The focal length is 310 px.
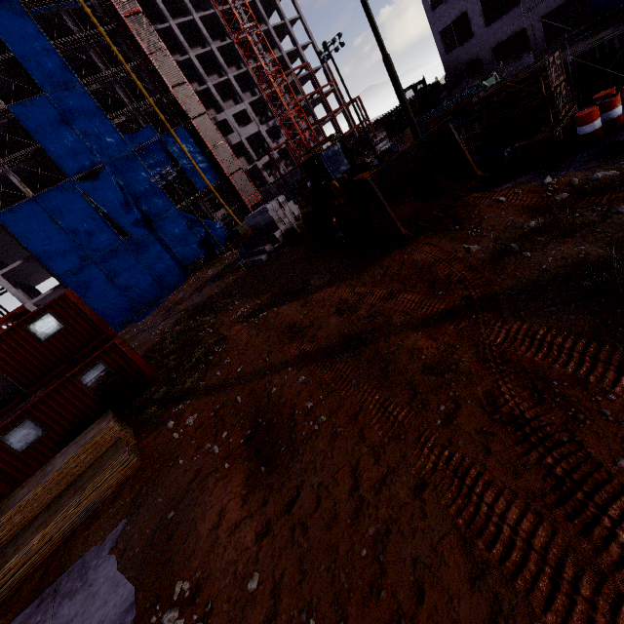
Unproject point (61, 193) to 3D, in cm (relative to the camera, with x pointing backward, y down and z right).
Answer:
(-3472, -1318, -2783)

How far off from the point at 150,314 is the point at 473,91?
34886 millimetres

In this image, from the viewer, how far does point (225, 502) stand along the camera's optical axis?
579 centimetres

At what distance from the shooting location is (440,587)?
3.34m

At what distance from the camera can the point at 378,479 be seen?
184 inches

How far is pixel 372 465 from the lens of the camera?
193 inches

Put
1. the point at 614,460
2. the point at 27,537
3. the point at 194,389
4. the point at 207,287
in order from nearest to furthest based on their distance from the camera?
the point at 614,460 → the point at 27,537 → the point at 194,389 → the point at 207,287

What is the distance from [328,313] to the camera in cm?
999

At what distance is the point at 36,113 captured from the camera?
33344 mm

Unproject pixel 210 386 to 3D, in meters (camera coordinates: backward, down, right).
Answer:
(-10.52, 2.51, -3.43)

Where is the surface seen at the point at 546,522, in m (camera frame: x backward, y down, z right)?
(-3.29, 2.21, 2.47)

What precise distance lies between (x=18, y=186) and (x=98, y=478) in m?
41.5

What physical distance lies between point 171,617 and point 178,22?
61234mm

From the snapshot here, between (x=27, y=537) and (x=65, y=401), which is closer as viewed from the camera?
(x=27, y=537)

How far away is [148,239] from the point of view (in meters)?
39.8

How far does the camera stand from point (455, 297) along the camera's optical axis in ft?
23.5

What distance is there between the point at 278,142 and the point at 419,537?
58.1m

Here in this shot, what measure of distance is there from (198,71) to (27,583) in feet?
185

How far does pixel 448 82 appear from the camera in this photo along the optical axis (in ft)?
101

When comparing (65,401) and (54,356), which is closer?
(65,401)

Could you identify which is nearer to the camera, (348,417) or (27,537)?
(348,417)

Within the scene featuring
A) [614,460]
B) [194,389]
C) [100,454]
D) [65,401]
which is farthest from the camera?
[65,401]

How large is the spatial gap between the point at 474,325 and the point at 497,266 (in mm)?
1903
